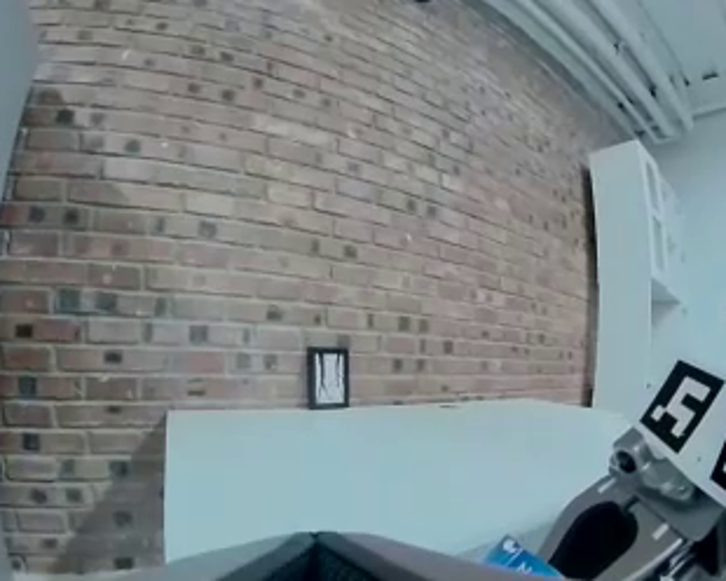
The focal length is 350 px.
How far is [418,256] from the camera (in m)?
1.06

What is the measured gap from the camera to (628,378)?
1.39 metres

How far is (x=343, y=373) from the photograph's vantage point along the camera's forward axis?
865 mm

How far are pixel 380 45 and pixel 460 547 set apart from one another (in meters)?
1.34

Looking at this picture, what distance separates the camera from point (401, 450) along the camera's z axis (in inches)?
21.18

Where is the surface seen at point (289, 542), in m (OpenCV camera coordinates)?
(-0.020, 0.072, 0.083)

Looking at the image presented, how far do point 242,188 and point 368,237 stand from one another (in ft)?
1.17

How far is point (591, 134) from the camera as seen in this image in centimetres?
194.2

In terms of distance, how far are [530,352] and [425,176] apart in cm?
78.2

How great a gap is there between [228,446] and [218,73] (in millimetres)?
872

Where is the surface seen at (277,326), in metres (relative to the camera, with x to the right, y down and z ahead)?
(-0.200, 0.082, 0.809)

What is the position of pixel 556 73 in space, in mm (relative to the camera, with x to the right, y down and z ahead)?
(1092, -1239, 1811)

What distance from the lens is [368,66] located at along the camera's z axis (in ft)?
3.48

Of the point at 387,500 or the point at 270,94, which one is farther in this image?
the point at 270,94

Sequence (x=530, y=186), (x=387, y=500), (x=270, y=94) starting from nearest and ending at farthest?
(x=387, y=500) < (x=270, y=94) < (x=530, y=186)

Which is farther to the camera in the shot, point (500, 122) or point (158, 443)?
point (500, 122)

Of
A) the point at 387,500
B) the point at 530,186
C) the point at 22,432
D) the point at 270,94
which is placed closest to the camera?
the point at 387,500

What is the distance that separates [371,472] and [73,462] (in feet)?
2.06

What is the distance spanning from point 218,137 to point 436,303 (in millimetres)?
754

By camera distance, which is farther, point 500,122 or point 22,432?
point 500,122

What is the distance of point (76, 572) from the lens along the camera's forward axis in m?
0.47

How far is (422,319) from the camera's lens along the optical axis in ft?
3.44

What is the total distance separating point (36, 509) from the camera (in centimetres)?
45.5
